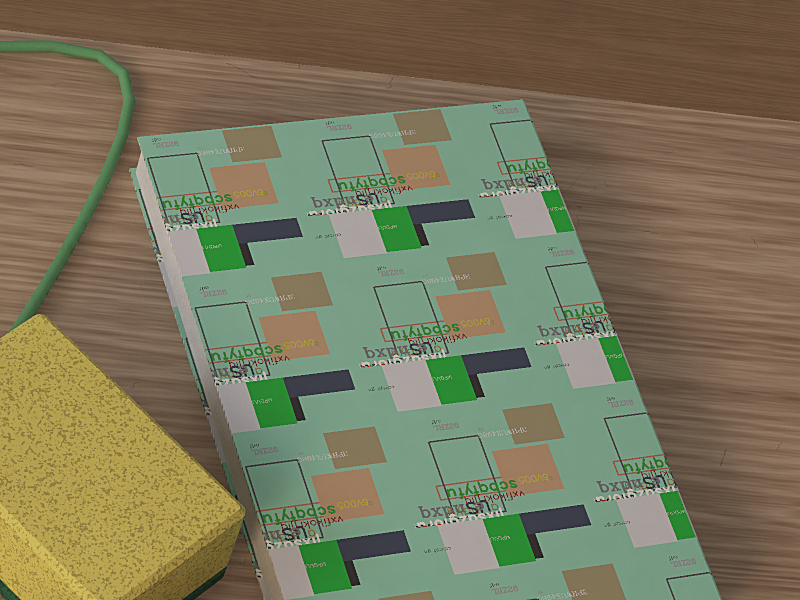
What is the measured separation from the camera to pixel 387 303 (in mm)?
1048

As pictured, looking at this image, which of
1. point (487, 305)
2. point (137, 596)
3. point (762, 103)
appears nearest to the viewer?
point (137, 596)

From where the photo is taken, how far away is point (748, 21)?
2.372 meters

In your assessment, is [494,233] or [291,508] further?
[494,233]

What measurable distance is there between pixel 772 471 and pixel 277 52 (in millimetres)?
1227

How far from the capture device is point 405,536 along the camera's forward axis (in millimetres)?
998

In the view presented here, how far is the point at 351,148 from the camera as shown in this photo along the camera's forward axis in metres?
1.082

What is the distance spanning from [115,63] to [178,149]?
0.050 metres

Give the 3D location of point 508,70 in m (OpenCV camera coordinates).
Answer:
(0.074, -0.157, 2.293)

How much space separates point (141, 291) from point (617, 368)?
5.94 inches

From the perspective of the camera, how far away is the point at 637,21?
234.7cm

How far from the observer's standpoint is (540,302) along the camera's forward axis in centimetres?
106.2

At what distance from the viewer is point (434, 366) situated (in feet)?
3.404

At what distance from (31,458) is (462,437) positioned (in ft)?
0.458

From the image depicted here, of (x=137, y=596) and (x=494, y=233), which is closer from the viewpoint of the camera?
(x=137, y=596)

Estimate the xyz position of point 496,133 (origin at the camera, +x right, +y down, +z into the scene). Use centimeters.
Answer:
(3.2, -5.4, 109.9)

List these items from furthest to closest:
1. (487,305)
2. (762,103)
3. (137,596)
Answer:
(762,103) → (487,305) → (137,596)

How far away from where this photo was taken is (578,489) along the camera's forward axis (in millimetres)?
1022

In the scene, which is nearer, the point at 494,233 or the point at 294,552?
the point at 294,552

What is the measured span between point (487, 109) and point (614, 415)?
12.3 cm

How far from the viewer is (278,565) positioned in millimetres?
982

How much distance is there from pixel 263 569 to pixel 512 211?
0.158m

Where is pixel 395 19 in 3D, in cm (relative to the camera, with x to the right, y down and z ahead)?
(-0.3, -19.2, 229.7)
